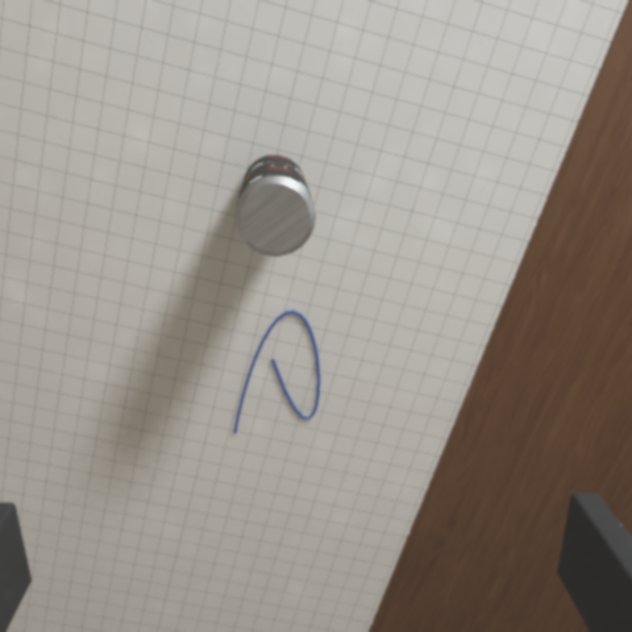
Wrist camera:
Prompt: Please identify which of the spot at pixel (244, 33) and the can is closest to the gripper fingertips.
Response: can

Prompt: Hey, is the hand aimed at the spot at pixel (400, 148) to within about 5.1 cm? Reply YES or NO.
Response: NO

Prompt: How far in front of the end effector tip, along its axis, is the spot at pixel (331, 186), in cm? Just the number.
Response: 43

